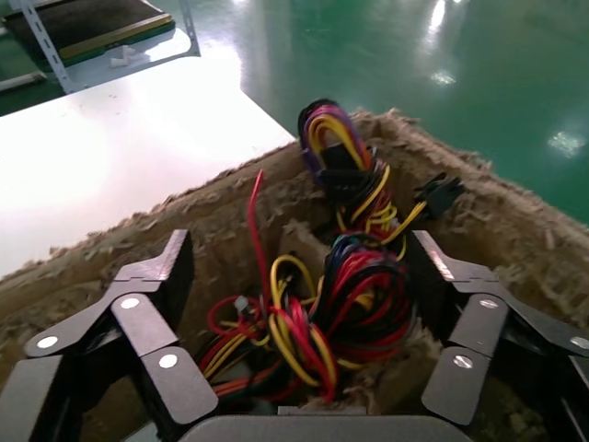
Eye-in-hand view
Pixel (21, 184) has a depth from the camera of 61.2 cm.
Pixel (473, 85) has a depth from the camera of 181.6 cm.
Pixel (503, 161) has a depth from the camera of 149.9 cm.
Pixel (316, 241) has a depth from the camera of 19.1 cm.
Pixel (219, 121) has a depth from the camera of 69.1 cm.
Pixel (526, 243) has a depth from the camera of 17.0 cm.
